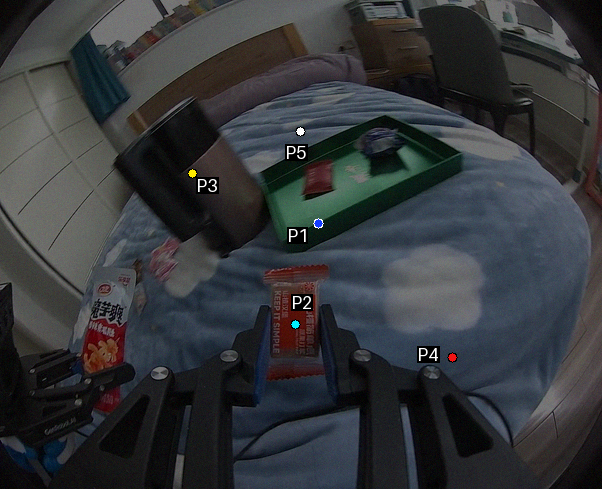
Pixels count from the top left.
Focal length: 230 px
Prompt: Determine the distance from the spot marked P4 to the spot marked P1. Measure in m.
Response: Approx. 0.210 m

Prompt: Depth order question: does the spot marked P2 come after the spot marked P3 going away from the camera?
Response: No

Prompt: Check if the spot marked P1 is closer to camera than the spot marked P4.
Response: No

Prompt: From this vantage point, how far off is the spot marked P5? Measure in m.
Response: Approx. 0.556 m

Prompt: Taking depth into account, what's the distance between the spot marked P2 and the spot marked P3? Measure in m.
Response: Approx. 0.254 m

